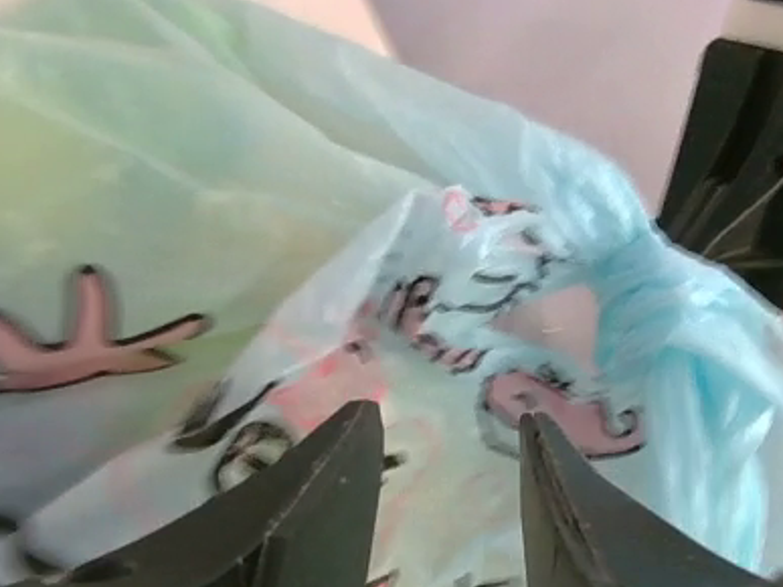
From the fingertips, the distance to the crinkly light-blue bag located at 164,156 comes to 13 cm.
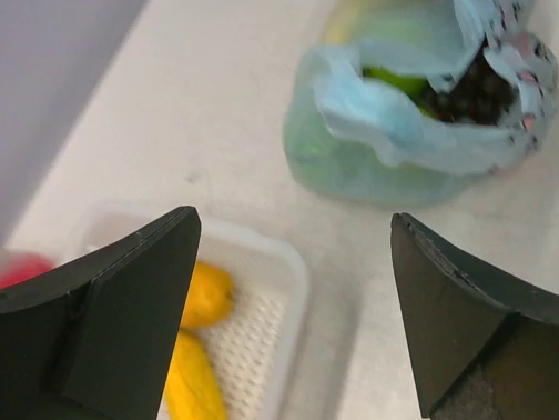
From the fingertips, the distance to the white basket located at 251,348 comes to 31 cm.
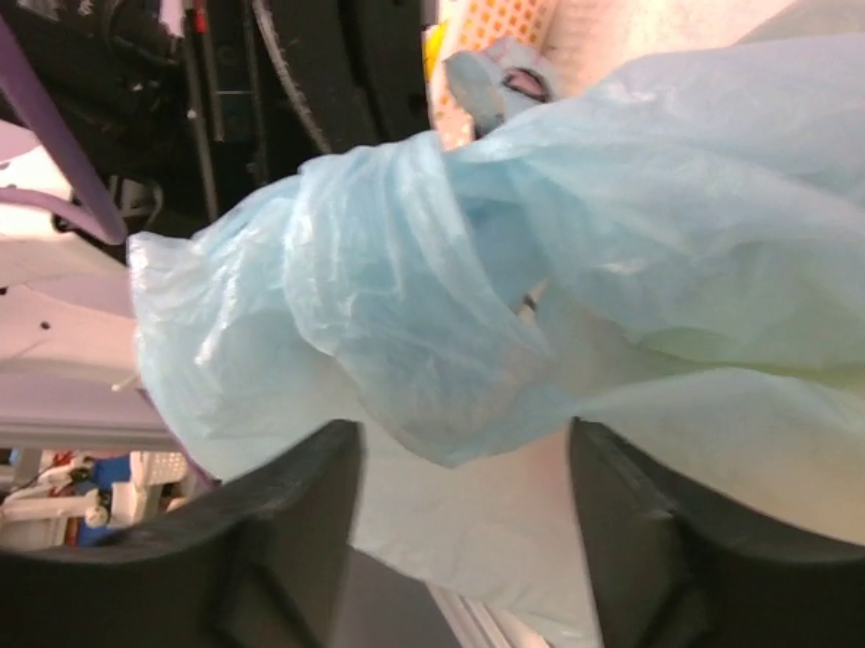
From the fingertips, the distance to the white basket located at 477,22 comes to 34 cm.
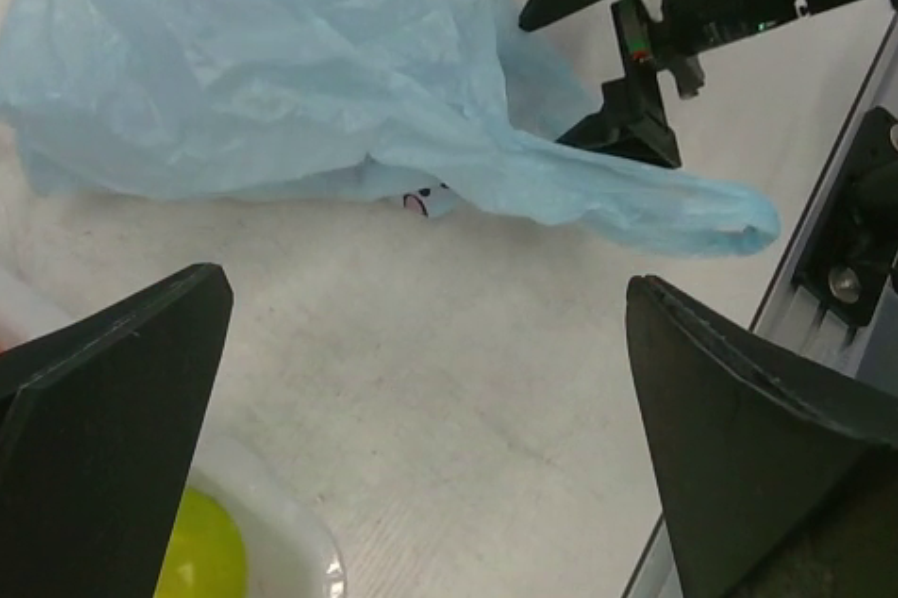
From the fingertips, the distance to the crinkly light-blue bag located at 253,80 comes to 18 cm.
